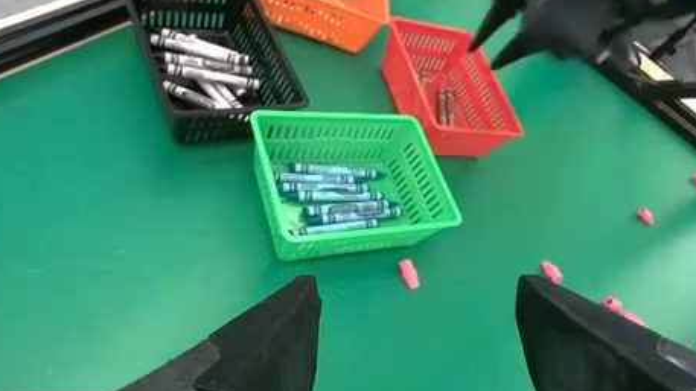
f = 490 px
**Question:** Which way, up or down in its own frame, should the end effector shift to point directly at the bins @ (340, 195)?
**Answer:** Move down.

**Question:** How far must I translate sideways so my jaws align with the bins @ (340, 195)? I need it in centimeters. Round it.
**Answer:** From here, 4 cm to the left.

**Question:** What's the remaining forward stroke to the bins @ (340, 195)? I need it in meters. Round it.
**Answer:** Around 0.31 m to go.

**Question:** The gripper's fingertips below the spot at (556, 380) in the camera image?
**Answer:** No.

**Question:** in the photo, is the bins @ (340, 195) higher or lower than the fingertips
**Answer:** In the photo, the bins @ (340, 195) appears higher than the fingertips.

